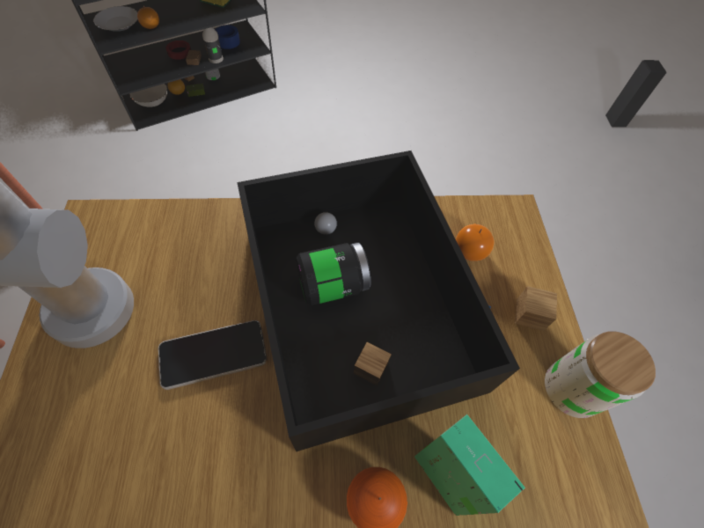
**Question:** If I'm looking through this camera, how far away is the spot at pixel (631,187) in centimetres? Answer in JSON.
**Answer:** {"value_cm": 180.4}

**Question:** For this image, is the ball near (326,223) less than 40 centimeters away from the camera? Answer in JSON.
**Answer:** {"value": false}

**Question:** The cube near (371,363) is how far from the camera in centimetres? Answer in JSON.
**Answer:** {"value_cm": 62.2}

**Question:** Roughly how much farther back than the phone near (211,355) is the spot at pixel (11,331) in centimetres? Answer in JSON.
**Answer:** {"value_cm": 71.3}

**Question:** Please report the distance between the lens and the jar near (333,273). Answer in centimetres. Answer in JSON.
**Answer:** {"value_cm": 65.2}

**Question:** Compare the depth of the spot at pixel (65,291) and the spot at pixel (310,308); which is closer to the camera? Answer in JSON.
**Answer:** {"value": "spot at pixel (65,291)"}

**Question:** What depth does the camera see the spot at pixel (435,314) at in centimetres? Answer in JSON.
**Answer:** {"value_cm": 71.1}

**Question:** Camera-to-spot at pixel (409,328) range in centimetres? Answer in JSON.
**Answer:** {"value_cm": 69.6}

